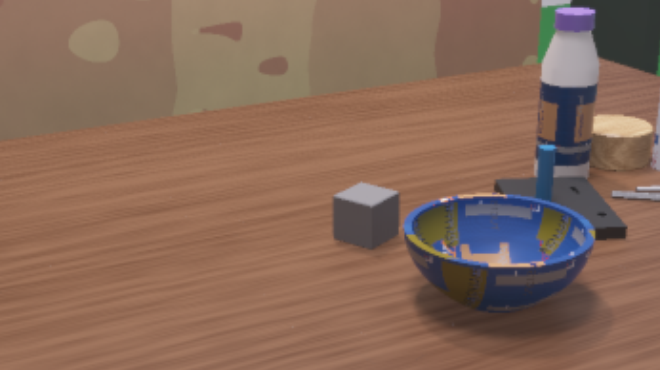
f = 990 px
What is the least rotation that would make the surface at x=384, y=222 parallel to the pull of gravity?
0 degrees
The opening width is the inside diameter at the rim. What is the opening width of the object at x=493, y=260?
11 cm
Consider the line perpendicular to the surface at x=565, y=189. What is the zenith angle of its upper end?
1 degree
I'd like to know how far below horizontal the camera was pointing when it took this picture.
20 degrees
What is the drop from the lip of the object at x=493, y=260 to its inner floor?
4 cm
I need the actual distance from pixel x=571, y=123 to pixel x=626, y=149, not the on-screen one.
7 cm
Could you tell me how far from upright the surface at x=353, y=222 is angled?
0 degrees
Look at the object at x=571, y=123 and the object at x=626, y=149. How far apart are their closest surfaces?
1 cm
